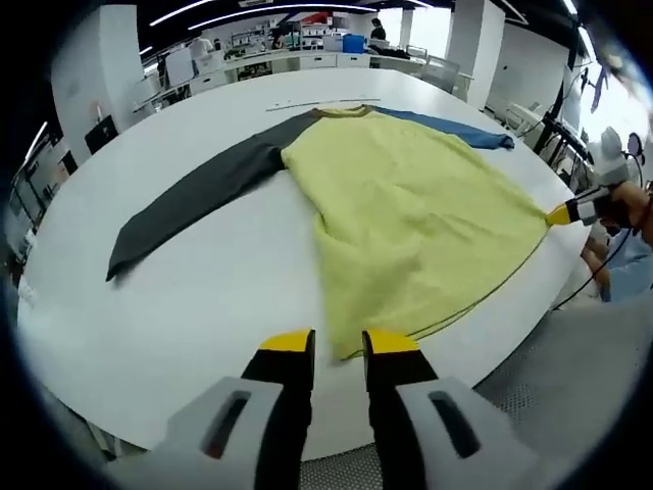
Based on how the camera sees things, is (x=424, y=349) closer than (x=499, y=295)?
Yes

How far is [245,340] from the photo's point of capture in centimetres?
14.1

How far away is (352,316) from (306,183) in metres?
0.158

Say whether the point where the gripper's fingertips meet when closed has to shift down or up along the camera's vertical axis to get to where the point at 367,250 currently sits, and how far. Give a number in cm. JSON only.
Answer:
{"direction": "up", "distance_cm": 4.1}

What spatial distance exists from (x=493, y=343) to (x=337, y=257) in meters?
0.165

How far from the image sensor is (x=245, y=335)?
14.4 cm

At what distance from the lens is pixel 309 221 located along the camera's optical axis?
0.213 m

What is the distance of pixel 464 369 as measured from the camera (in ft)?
0.413

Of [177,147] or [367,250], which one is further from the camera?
[177,147]

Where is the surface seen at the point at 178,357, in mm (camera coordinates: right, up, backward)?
(-133, -99, -123)

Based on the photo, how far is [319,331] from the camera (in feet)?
0.490

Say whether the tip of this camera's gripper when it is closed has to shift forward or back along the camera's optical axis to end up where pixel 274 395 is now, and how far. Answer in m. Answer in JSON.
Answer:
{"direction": "back", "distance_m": 0.069}

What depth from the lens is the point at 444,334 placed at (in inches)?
5.71

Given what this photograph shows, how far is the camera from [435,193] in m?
0.242

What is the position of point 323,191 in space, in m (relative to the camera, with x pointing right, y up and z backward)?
(-0.013, 0.054, -0.235)

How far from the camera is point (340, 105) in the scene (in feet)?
1.400

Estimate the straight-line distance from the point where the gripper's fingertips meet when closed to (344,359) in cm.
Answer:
3.8

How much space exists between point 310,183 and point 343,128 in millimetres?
164

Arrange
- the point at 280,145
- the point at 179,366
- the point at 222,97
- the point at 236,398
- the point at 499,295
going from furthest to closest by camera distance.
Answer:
the point at 222,97 → the point at 280,145 → the point at 499,295 → the point at 179,366 → the point at 236,398

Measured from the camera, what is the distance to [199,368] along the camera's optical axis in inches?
4.82

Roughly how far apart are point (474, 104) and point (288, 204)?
15.625 feet

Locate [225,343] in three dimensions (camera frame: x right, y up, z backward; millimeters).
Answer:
(-86, -81, -138)

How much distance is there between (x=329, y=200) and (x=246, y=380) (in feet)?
0.628

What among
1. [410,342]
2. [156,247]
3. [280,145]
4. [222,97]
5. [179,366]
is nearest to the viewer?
[410,342]

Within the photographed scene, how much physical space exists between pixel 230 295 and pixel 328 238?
0.334 feet

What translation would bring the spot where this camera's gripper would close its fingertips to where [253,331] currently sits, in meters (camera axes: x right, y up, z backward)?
(-0.061, -0.020, -0.022)
